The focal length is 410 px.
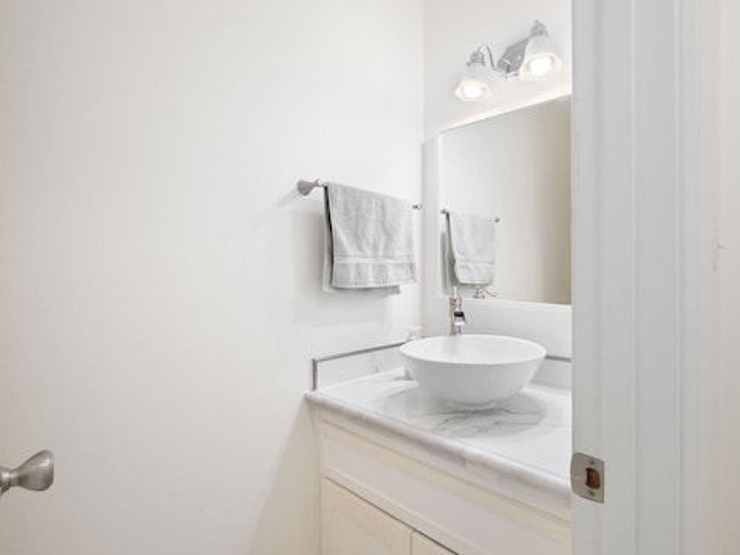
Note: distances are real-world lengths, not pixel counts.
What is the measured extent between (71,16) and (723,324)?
1433 millimetres

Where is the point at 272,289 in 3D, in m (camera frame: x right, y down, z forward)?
(-0.29, 0.04, 1.32)

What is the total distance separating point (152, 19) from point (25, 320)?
2.59ft

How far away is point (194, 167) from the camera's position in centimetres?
117

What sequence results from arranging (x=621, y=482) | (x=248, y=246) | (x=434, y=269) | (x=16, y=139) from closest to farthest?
(x=621, y=482) < (x=16, y=139) < (x=248, y=246) < (x=434, y=269)

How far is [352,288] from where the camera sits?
55.8 inches

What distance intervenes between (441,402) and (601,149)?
0.91 meters

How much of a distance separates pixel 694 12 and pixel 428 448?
37.6 inches

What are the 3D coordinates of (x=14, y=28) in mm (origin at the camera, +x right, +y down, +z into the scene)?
(-740, -527, 941)

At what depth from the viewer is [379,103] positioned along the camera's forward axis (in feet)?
5.35

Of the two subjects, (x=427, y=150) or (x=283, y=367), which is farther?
(x=427, y=150)

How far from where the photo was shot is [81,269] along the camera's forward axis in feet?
3.35

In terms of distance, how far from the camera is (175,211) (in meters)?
1.14

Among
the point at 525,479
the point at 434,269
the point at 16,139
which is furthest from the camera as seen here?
the point at 434,269

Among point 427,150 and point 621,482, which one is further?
point 427,150

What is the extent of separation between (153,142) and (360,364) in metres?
0.95

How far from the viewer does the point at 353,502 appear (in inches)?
49.4

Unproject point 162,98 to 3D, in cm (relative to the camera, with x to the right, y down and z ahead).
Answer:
(-53, -47, 112)

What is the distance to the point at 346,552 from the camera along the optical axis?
4.19 ft

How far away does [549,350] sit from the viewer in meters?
1.37

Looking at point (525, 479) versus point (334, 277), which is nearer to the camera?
point (525, 479)

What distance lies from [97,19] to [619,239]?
4.06ft

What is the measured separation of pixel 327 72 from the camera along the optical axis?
147cm
